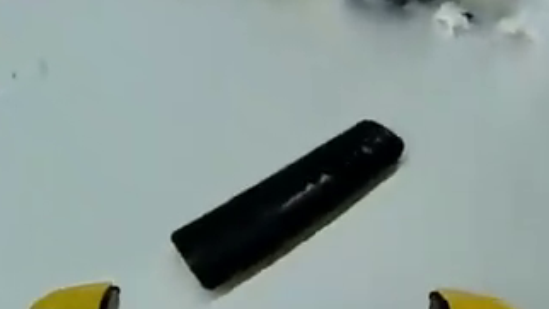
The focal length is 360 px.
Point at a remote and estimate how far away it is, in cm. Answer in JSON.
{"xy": [290, 202], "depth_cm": 19.3}
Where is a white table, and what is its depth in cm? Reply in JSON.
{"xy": [57, 115], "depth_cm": 27.3}
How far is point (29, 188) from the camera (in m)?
0.208
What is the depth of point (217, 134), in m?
0.254
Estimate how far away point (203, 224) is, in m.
0.183
